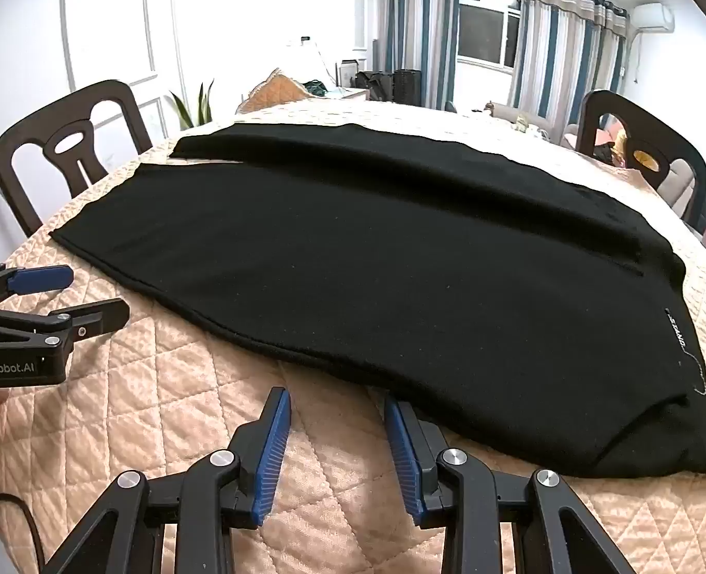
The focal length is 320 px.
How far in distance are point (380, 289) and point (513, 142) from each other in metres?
0.446

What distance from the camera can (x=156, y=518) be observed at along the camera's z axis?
5.4cm

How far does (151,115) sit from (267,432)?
1.773m

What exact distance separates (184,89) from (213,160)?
158.4cm

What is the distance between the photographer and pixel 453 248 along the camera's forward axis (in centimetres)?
19.5

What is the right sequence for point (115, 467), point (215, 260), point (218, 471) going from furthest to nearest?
point (215, 260) > point (115, 467) > point (218, 471)

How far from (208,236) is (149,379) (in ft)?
0.369

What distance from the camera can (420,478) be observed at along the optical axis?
0.069 meters

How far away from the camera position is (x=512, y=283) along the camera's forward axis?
0.568 feet

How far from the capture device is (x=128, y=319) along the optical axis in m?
0.150

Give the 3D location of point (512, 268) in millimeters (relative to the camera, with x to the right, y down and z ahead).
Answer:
(100, -13, 183)

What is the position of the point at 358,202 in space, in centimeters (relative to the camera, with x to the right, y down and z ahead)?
(0.5, -6.4, 23.7)

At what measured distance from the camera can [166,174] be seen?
30.7 centimetres

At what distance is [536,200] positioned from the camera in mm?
228

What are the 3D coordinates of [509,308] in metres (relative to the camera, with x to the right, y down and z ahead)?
(0.084, 0.010, 0.157)

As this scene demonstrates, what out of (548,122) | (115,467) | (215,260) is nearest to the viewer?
(115,467)

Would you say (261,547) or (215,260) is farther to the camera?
(215,260)

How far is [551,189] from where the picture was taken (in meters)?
0.281

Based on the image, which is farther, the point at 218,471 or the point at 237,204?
the point at 237,204

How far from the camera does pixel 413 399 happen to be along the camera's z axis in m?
0.113

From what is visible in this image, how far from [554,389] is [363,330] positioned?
0.094 metres

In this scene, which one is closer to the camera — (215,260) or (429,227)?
(215,260)

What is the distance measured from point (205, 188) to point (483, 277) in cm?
24.5
